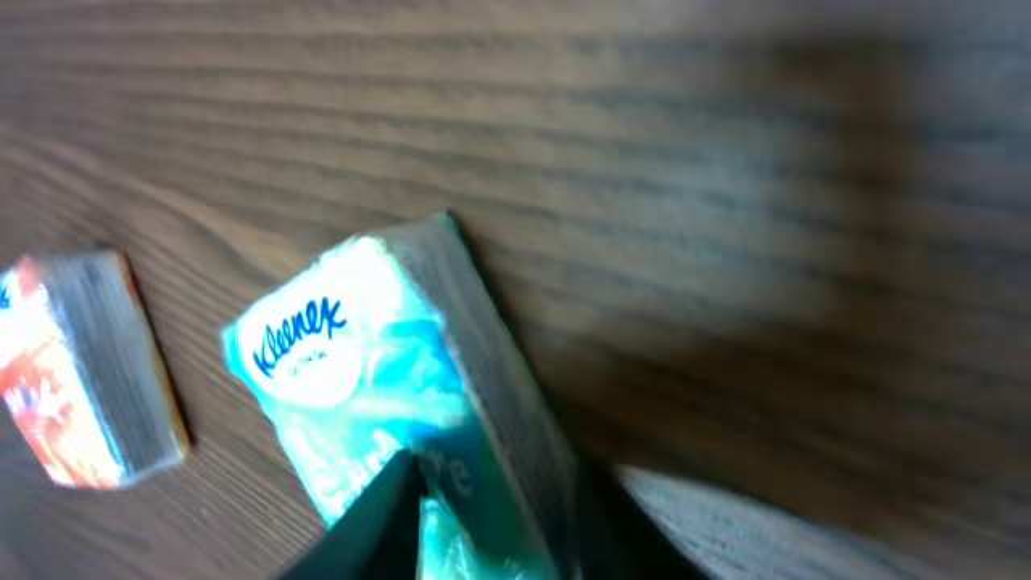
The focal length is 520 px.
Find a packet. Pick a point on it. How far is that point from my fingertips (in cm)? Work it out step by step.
Where the fingertips would meet: pixel (509, 480), depth: about 9.5 cm
Packet: pixel (374, 355), depth: about 8.4 cm
Ahead = object depth - fingertip depth = 8.4 - 9.5 = -1.1 cm
Right of the fingertips: about -2.2 cm
Down from the fingertips: about -2.4 cm
Straight-line distance = sqrt(ahead^2 + right^2 + down^2) = sqrt((-1.1)^2 + (-2.2)^2 + (-2.4)^2) = 3.4 cm
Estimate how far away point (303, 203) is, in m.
0.127
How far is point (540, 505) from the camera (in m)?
0.086
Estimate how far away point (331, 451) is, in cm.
9.3
